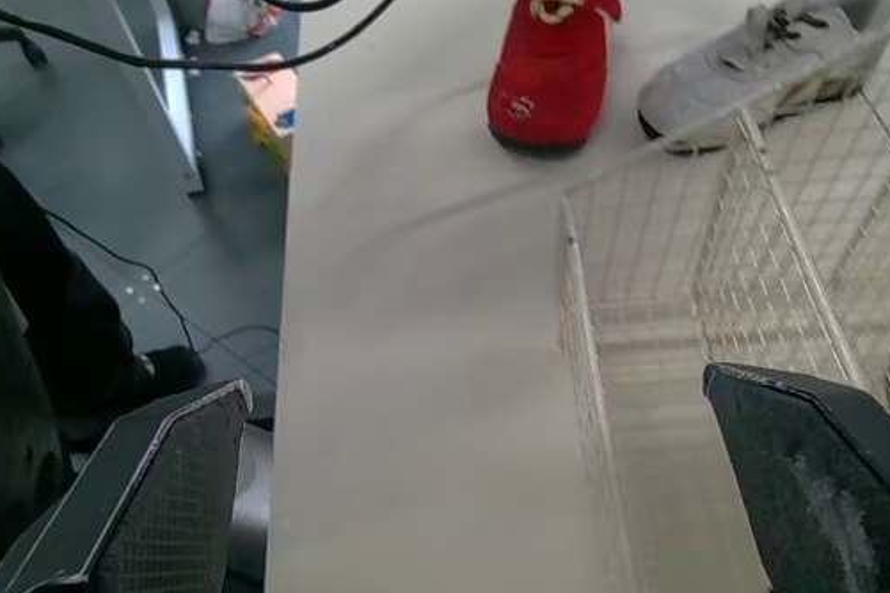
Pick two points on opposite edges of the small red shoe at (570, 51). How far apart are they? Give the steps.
Physical size ≈ 6.9 cm
Edge pixels: (508, 33), (608, 63)
Size in the image = √((608 − 508)² + (63 − 33)²) = 104 px
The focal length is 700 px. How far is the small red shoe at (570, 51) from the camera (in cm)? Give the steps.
Depth = focal length × physical size ÷ size in the image = 700 × 6.9 ÷ 104 = 46.4 cm
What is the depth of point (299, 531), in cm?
33.3
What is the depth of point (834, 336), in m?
0.192
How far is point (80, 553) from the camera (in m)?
0.060
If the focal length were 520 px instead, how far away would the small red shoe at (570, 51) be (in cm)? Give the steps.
Depth = focal length × physical size ÷ size in the image = 520 × 6.9 ÷ 104 = 34.5 cm
